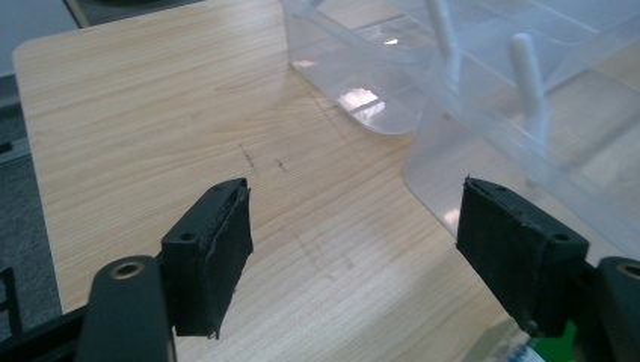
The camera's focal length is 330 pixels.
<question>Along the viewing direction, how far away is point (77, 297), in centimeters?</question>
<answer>Maybe 20.2 centimeters.</answer>
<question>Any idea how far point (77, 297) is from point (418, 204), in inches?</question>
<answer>About 9.5 inches, straight-line.</answer>
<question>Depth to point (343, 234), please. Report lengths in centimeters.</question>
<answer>It's about 23.8 centimeters away.</answer>
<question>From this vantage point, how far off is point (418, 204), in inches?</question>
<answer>I'd estimate 10.1 inches.</answer>
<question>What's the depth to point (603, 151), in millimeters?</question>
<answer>It's about 306 millimeters away.</answer>
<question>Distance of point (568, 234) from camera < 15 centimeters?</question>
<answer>yes</answer>
